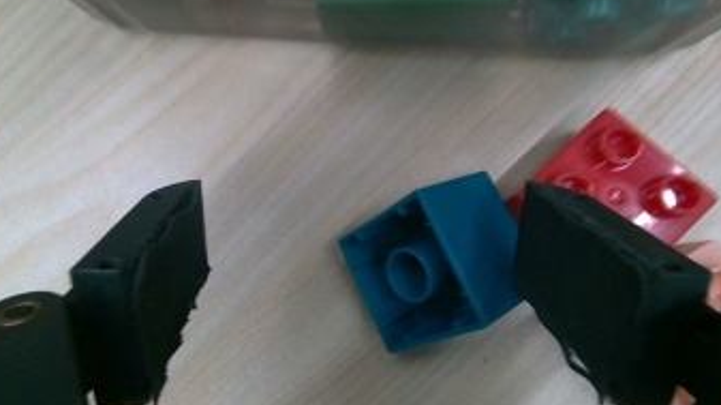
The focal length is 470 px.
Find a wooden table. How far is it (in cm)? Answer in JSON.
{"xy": [82, 146], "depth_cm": 14.8}
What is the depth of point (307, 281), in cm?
13.1
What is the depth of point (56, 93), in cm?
15.3
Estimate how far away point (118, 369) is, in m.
0.069
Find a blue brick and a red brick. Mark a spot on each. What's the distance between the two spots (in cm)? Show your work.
Blue brick: pixel (428, 262), depth ≈ 10.5 cm
Red brick: pixel (634, 174), depth ≈ 10.8 cm
Difference in the image plane ≈ 5.3 cm
Depth difference = 10.8 − 10.5 = 0.3 cm
Distance = √(difference in the image plane² + depth difference²) = √(5.3² + 0.3²) = 5.3 cm
